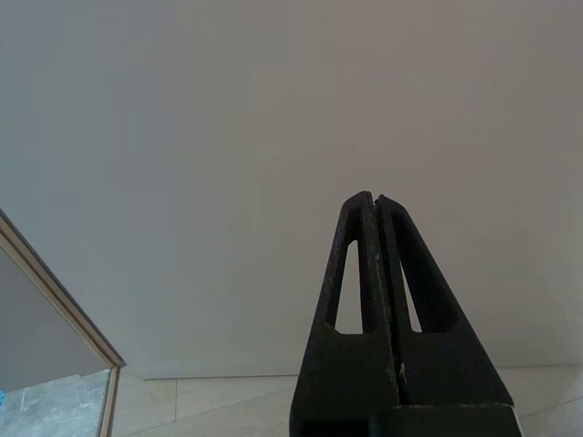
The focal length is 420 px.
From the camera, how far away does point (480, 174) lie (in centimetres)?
52.6

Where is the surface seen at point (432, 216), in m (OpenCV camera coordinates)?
(0.199, -0.002, 0.578)

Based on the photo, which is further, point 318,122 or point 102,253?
point 102,253

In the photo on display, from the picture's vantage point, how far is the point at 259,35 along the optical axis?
0.450 meters

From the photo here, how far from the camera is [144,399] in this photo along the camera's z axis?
36.36 inches

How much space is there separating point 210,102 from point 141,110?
0.283 ft

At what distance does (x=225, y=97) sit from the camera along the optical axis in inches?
19.70

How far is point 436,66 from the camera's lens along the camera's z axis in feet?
1.465

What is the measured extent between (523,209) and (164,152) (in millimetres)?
486

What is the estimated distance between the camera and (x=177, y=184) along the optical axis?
591 millimetres

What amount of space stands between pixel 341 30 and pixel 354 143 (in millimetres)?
134

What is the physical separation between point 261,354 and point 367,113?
1.801 ft

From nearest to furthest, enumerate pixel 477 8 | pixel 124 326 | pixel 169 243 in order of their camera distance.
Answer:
pixel 477 8, pixel 169 243, pixel 124 326

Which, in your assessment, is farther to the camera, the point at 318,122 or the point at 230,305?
the point at 230,305

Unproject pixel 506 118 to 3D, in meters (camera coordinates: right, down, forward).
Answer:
(0.254, -0.118, 0.474)

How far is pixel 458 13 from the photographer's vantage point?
0.411 m

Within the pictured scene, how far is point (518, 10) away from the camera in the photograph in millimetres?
401

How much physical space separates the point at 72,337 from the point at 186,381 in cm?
24.3

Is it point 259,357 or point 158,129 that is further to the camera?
point 259,357

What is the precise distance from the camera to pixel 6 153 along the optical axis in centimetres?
58.5

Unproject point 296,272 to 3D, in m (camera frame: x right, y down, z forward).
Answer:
(0.009, 0.087, 0.679)

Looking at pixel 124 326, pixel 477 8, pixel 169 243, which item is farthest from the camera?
pixel 124 326

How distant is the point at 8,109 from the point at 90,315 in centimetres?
41.1
